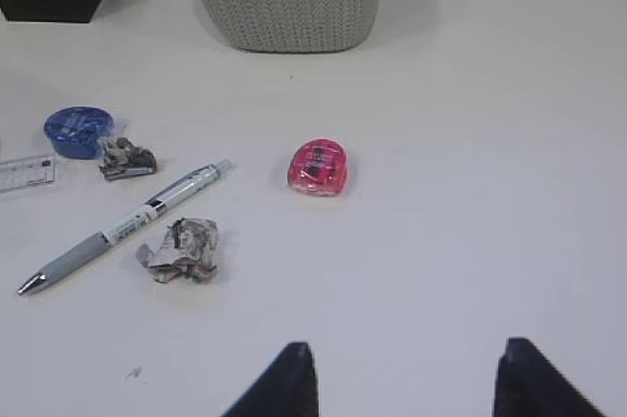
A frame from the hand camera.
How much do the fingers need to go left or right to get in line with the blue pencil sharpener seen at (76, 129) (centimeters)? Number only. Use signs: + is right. -21.9
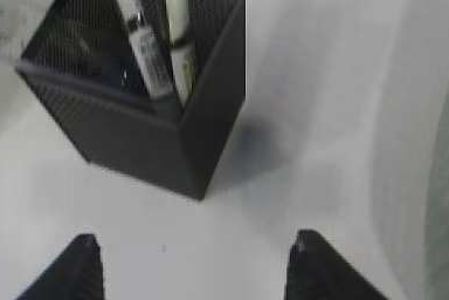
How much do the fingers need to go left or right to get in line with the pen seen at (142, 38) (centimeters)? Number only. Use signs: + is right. -1.8
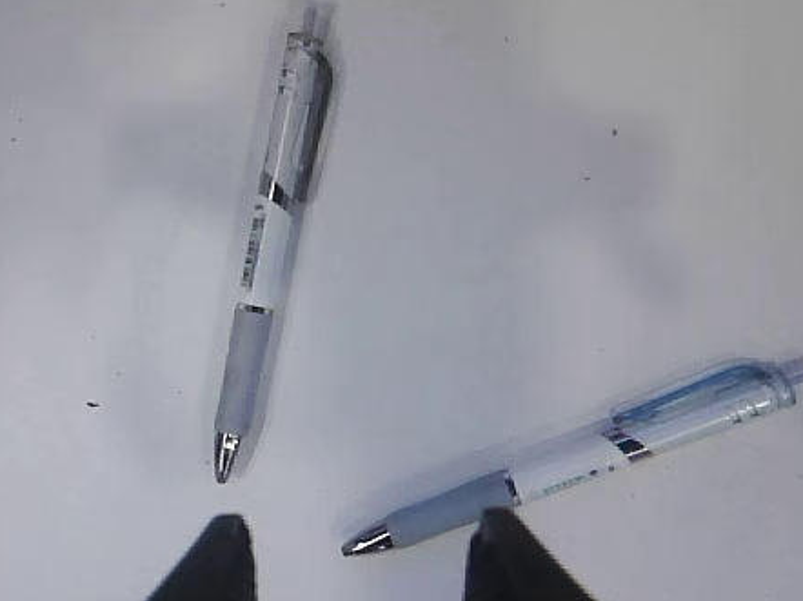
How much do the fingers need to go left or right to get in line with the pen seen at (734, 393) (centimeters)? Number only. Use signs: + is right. 11.2
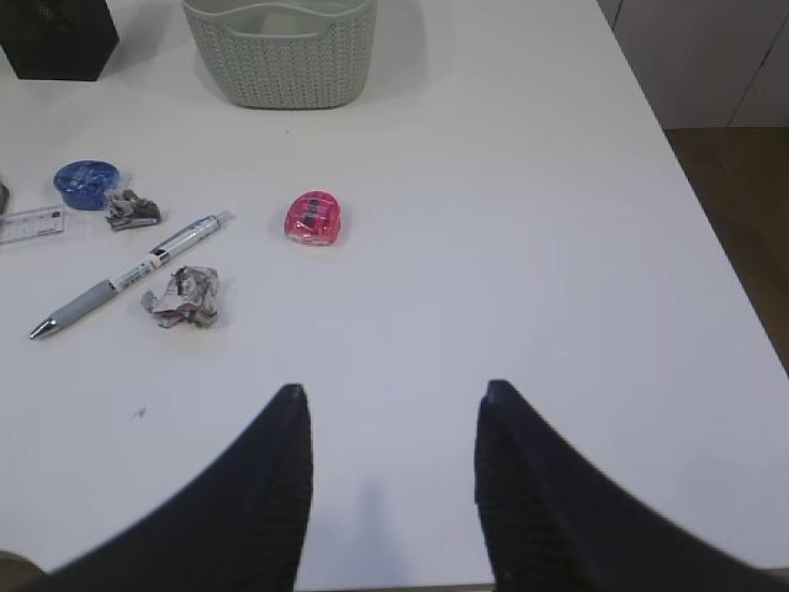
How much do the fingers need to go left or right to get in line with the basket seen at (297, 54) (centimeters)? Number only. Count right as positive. -6.5
